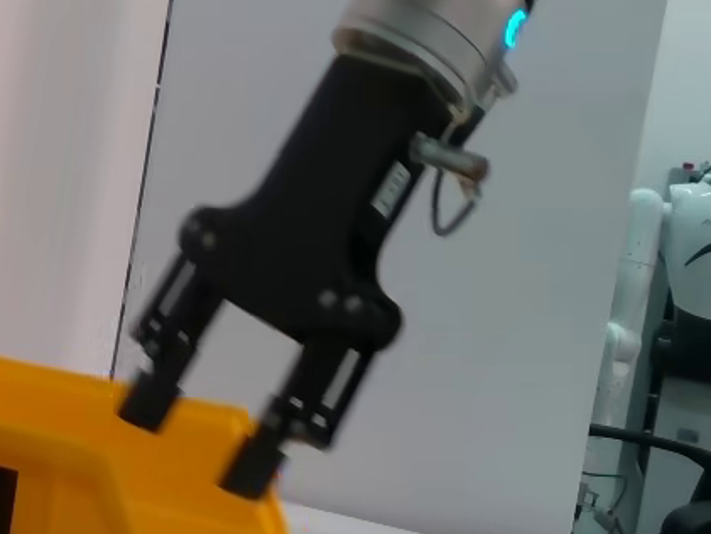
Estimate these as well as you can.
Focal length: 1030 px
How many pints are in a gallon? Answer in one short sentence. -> There are eight pints in a gallon.
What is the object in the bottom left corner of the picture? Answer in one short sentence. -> It is a yellow-orange plastic bin.
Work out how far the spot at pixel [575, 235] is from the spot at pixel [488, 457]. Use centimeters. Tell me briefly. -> Around 18.7 centimetres, point to point.
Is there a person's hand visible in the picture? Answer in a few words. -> No, none is visible.
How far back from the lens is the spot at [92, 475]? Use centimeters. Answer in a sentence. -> I'd estimate 41.8 centimetres.
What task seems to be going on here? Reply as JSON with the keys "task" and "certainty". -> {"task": "a robot arm moving its gripper near a bin, perhaps to pick something up or put something down", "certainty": "low"}
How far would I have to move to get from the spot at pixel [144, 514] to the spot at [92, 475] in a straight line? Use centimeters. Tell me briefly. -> approx 13.5 centimetres
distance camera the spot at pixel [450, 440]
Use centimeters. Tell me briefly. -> 81.2 centimetres or so.
